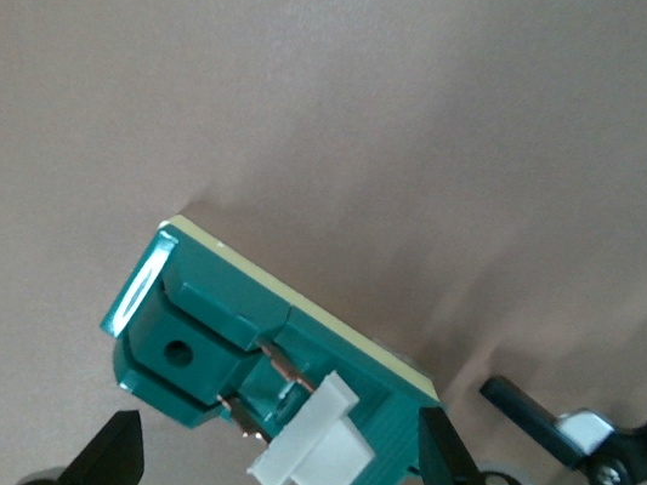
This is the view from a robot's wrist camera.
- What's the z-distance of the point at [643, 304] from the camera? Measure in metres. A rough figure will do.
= 0.18
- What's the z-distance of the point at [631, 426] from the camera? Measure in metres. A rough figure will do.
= 0.19
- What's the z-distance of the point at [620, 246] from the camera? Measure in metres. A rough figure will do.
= 0.18
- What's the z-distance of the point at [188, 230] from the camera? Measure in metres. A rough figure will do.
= 0.17
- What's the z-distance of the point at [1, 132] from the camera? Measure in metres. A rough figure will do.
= 0.17
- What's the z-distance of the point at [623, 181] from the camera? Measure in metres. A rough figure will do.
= 0.17
